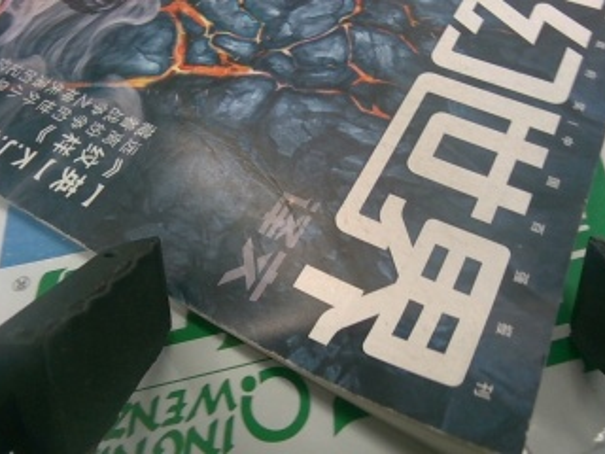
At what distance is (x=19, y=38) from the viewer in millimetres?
128

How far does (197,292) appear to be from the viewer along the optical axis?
0.085 metres

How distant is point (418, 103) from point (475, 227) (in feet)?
0.116

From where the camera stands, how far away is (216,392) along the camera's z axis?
9.1 centimetres

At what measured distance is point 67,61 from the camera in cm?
12.0

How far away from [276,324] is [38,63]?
0.103 metres

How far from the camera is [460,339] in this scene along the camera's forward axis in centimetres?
7.4

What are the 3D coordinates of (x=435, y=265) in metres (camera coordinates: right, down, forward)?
(0.027, 0.008, 0.081)

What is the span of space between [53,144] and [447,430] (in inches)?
4.28

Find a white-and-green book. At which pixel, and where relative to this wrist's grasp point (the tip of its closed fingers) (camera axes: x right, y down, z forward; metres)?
[246, 405], offset (-0.029, 0.032, -0.022)

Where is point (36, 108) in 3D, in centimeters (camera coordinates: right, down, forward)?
(-6.9, -3.1, 11.1)

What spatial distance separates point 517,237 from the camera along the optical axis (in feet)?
0.268

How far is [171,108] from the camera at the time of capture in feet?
0.349

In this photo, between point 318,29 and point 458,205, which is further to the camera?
point 318,29

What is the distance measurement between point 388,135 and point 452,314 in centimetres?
4.4

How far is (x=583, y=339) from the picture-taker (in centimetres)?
7.6

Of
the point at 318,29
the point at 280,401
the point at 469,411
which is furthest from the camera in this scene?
the point at 318,29

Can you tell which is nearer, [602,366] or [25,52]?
[602,366]
